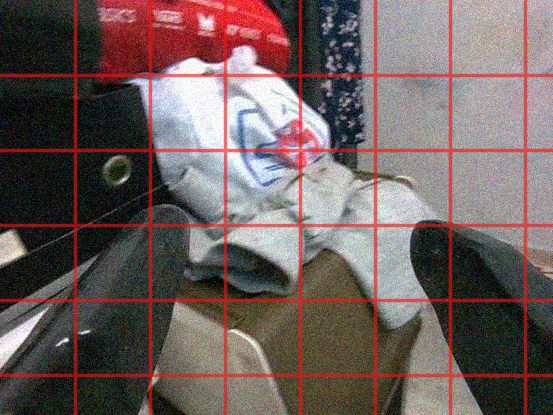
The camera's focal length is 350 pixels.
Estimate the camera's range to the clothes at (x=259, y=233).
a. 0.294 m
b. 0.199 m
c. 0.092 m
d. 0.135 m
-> a.
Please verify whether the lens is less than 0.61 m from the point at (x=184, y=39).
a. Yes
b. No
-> a.
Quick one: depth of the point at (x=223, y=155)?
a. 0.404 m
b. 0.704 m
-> a.
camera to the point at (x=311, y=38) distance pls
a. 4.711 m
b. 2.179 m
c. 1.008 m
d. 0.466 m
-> c.
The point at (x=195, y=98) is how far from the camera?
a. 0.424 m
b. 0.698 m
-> a.
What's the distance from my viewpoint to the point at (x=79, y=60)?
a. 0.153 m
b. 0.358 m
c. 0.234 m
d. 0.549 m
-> c.
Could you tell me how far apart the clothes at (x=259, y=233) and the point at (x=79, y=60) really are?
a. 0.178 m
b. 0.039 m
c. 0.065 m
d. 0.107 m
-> a.
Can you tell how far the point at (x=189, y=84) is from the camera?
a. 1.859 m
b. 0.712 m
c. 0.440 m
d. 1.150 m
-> c.
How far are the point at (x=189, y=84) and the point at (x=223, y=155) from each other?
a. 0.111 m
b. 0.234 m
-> a.
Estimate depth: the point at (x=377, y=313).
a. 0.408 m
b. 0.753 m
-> a.
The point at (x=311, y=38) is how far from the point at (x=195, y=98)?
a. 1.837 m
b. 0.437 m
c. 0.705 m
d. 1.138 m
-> c.
